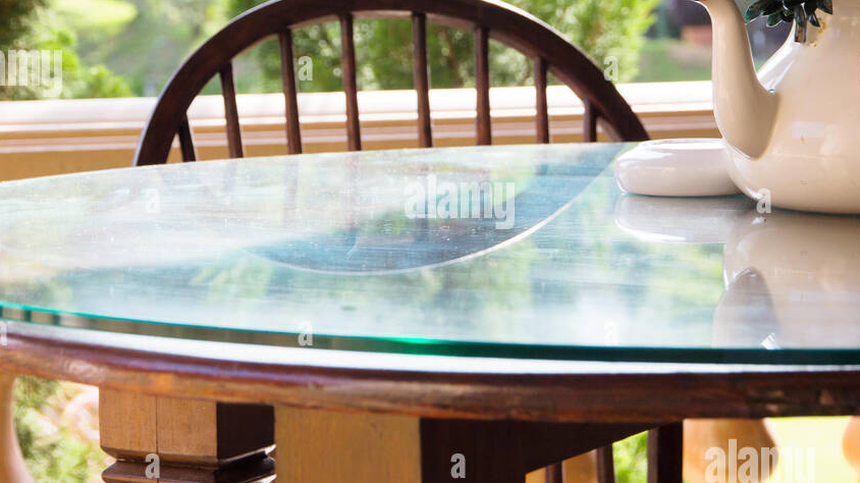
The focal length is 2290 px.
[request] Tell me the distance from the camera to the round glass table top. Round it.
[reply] 5 ft
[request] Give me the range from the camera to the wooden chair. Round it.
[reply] 7 ft
